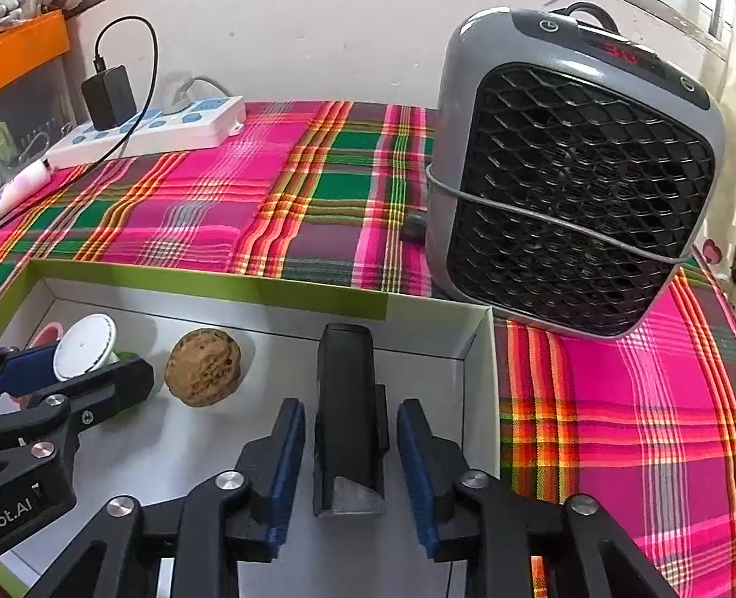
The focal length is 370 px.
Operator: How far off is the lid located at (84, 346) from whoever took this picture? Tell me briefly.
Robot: Maybe 11.3 cm.
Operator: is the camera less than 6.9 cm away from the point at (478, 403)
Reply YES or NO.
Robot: NO.
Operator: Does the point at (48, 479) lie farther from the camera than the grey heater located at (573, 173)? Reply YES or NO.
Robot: NO.
